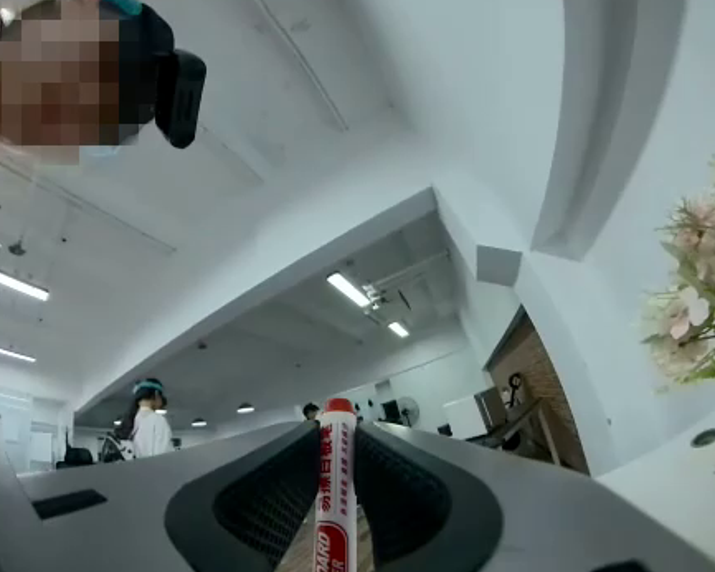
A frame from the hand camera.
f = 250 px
<question>pixel column 563, row 364 further from lens than pixel column 260, row 222
(yes/no)</question>
<answer>no</answer>
<question>How far away from the viewer does pixel column 149, row 179 sit (centimeters)?</question>
<answer>I'd say 181 cm.</answer>
<question>Please tell me the depth of pixel column 175, row 214 as seen from the camera. Answer in centimeters.</question>
<answer>It's about 223 cm away.</answer>
<question>Guess how far pixel column 114, row 202 is from the lens. Answer in centimeters.</question>
<answer>The camera is 182 cm from pixel column 114, row 202.</answer>
